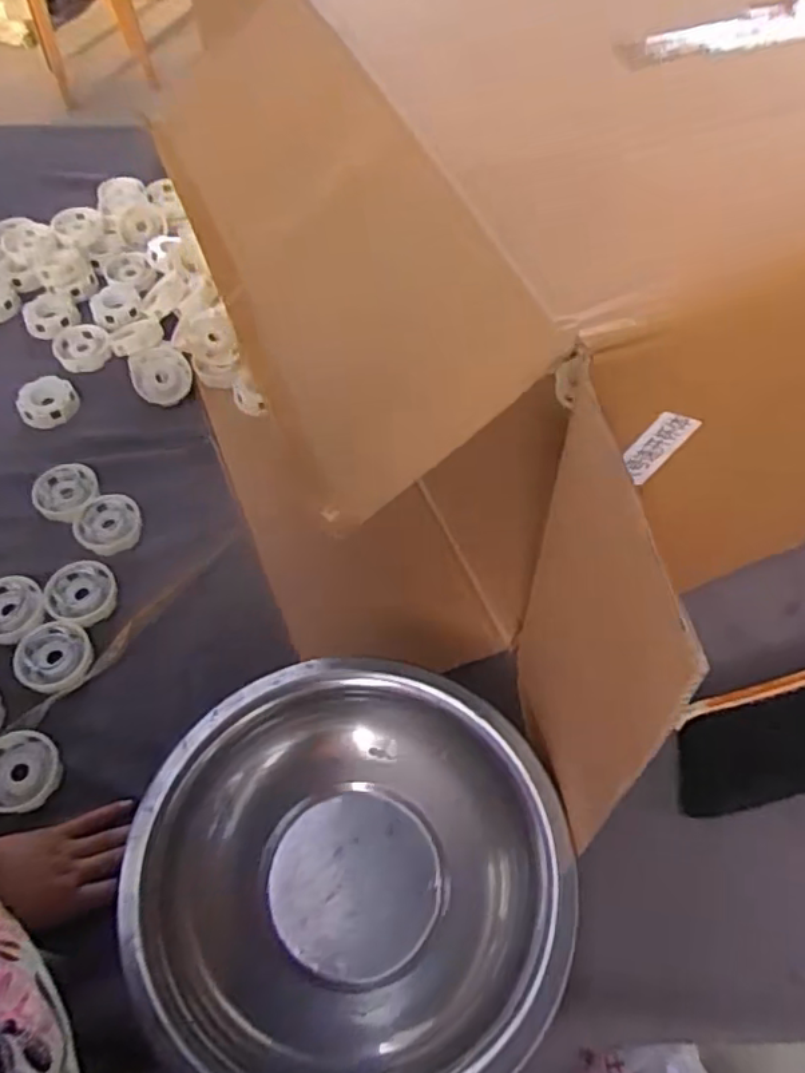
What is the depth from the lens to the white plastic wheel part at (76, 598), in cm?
68.9
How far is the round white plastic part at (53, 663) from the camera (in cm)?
65.6
